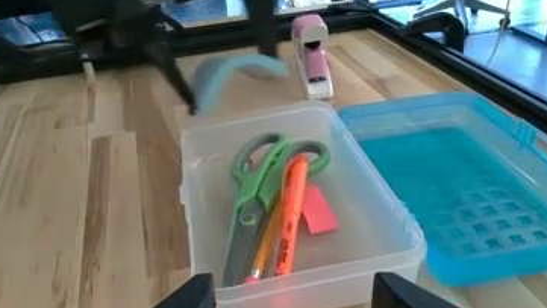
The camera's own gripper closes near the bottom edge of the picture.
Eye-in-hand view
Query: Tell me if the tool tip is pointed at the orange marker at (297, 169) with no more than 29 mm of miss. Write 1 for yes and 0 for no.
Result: 0
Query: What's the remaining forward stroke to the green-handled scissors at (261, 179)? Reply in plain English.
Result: Around 261 mm to go.
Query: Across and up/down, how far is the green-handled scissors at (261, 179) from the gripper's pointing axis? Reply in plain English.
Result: Move 6 mm left and 53 mm down.
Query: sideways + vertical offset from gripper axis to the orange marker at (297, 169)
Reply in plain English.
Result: The gripper should go 21 mm right and 45 mm down.
